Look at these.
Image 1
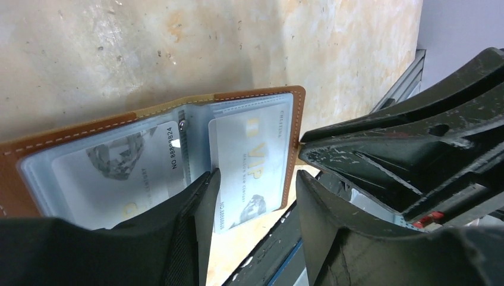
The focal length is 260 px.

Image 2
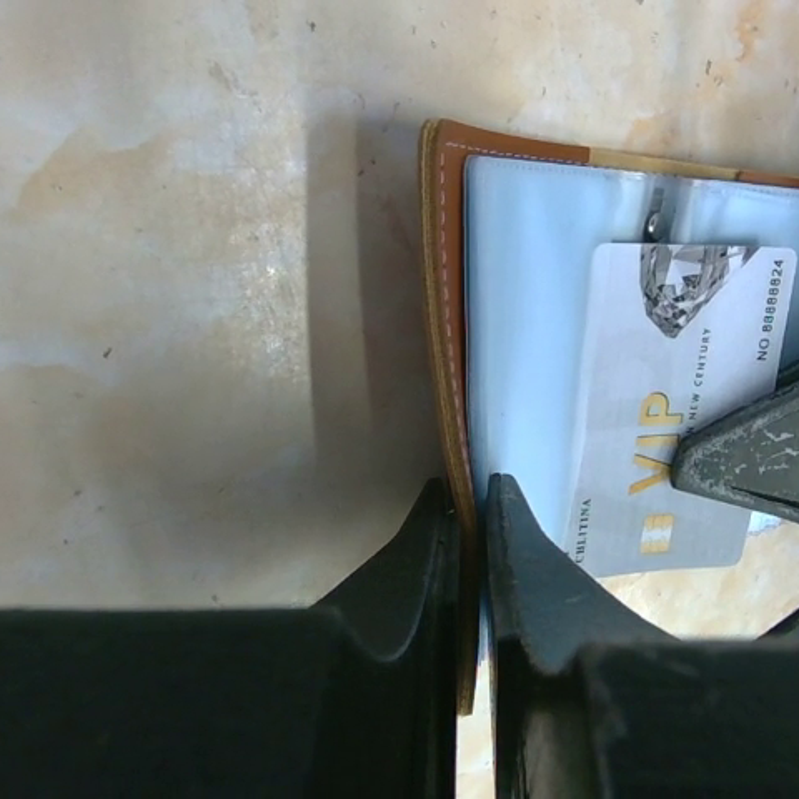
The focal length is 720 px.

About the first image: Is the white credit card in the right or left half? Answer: left
